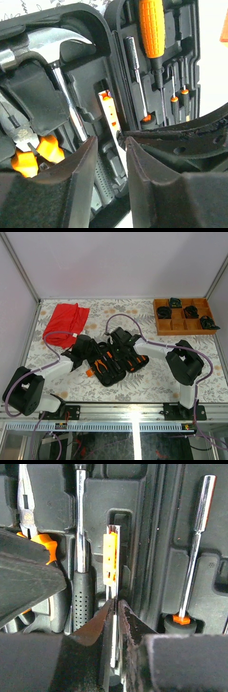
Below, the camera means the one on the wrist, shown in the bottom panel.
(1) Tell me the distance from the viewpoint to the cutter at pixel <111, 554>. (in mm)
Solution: Approx. 128 millimetres.
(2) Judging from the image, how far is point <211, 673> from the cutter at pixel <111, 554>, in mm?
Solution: Approx. 105 millimetres.
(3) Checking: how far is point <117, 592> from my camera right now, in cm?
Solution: Approx. 14.0 centimetres.
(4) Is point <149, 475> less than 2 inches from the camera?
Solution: Nope.
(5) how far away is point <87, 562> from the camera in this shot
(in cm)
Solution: Approx. 15.2 centimetres.
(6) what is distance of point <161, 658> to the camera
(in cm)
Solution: Approx. 3.1 centimetres.
